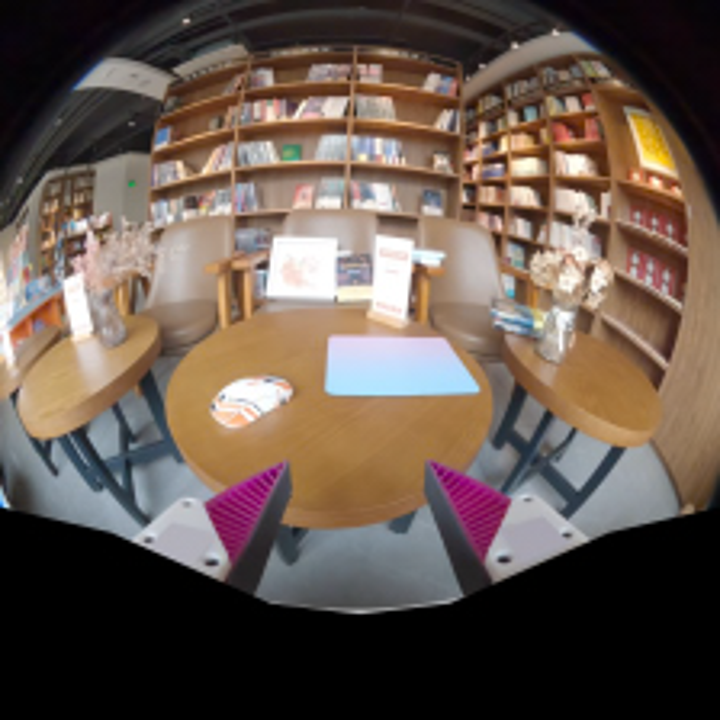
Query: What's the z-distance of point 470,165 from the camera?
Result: 318.4 cm
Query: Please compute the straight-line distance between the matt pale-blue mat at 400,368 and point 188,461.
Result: 38.5 cm
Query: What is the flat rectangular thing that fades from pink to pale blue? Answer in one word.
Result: Mat
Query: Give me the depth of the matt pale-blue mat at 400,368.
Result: 51.3 cm
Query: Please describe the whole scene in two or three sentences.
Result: A gripper with magenta ridged pads faces a round wooden table holding a pink-and-blue mat, a white item with an orange and dark pattern, and some upright cards or signs. Brown chairs stand behind the table, and smaller tables with dried flowers in glass vases are on either side. Tall wooden shelves full of books line the walls, so it looks like a bookshop or library.
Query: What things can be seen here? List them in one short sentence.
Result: There are wooden tables, brown chairs, bookshelves with books, dried flowers in vases, upright cards, a mat, a white patterned item and two gripper jaws.
